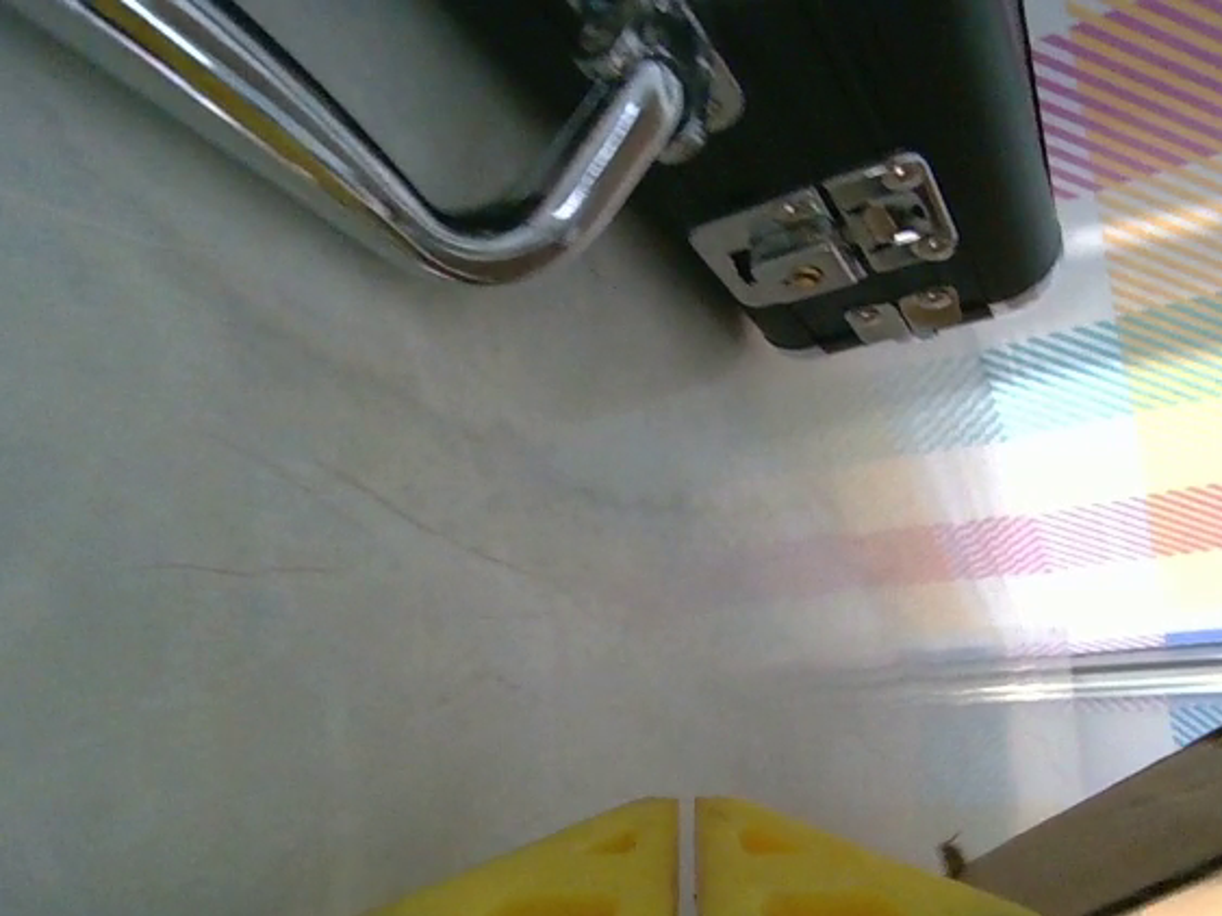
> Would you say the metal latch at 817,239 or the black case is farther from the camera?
metal latch
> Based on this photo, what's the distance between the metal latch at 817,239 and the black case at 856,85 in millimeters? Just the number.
28
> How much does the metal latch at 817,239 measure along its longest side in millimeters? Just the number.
40
